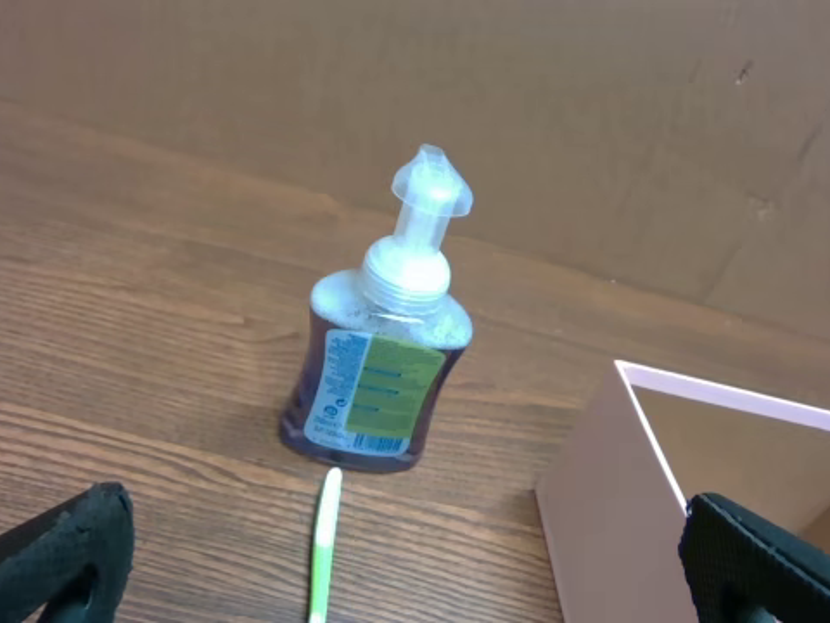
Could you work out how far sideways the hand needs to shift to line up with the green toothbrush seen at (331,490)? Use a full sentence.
Lining my fingers up with the green toothbrush seen at (331,490) takes a sideways move of 4.1 cm to the left.
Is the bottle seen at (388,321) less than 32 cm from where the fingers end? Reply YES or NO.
YES
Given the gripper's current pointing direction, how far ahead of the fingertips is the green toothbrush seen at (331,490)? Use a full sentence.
Ignoring sideways offset, the green toothbrush seen at (331,490) is ahead of the fingertips along the approach axis by 14.5 cm.
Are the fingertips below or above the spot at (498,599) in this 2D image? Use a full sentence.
In the 2D image, the fingertips are above the spot at (498,599).
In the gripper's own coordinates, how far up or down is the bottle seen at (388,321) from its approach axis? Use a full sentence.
In gripper coordinates, the vertical correction needed to align with the bottle seen at (388,321) is 4.4 cm down.
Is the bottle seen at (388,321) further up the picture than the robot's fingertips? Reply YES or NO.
YES.
